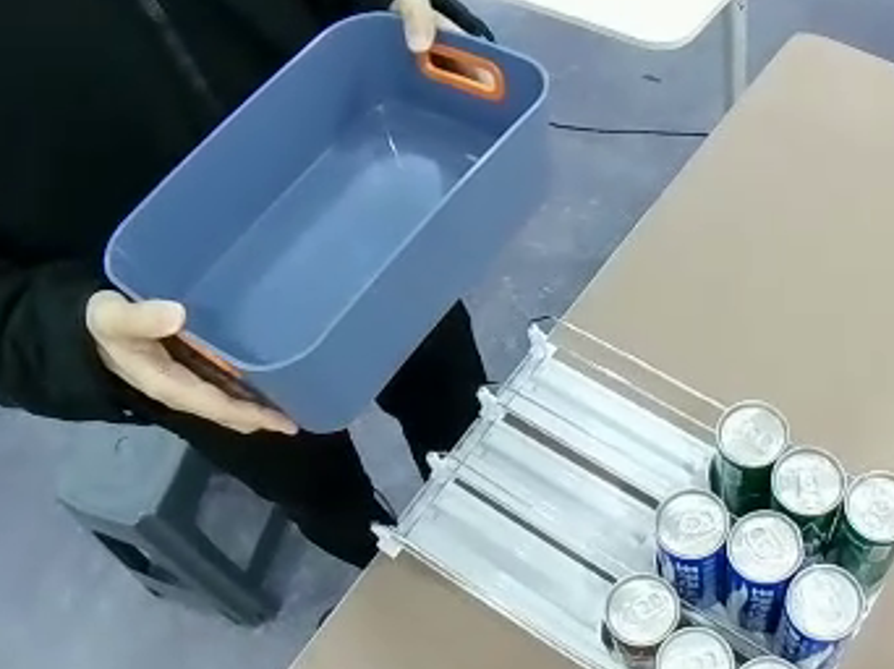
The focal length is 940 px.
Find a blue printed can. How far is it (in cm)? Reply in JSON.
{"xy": [824, 597], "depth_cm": 59.4}
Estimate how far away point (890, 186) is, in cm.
90.4
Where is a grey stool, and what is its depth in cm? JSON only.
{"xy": [134, 479], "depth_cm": 142.3}
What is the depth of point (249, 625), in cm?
173.6
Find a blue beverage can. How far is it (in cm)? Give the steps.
Location: (691, 529)
Edges: (657, 548), (722, 548)
Span in the image = 722 − 657 = 65 px
Physical span ≈ 4.4 cm
Distance from the camera = focal length × physical span ÷ span in the image = 940 × 4.4 ÷ 65 = 63.6 cm
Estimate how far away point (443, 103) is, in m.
0.667
